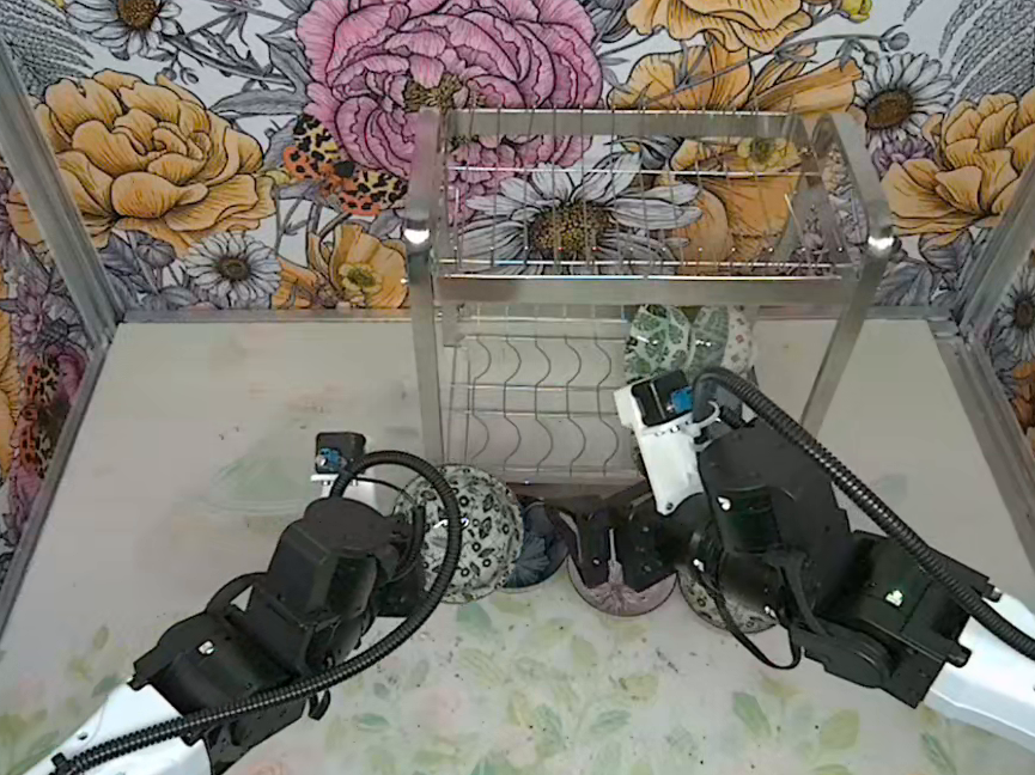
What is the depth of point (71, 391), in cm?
118.2
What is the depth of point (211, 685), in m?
0.524
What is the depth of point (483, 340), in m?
1.149
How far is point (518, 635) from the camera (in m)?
0.940
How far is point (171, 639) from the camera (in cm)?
54.3
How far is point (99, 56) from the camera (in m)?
0.974
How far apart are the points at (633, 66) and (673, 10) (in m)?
0.072
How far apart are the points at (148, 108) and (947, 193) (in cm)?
96.1
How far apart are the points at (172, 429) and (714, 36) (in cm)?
76.6
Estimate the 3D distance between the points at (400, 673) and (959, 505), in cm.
66.6
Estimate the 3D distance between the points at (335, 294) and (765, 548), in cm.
84.2
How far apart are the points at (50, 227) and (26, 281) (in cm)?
7.7
